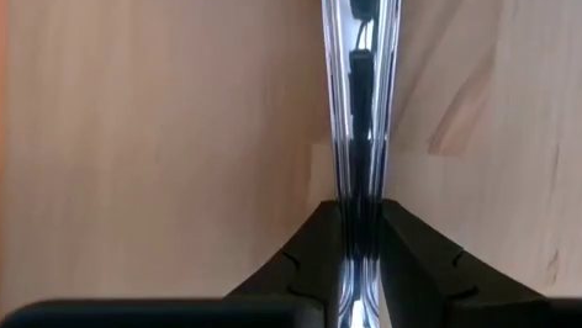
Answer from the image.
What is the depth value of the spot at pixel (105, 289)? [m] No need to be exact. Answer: 0.10m
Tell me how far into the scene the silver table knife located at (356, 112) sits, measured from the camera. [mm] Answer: 91mm
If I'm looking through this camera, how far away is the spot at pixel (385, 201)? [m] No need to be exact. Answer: 0.10m
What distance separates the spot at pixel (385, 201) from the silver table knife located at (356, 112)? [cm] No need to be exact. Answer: 2cm
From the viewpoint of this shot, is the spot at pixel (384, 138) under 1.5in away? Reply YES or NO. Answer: NO
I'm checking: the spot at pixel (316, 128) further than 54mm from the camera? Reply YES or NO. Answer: YES
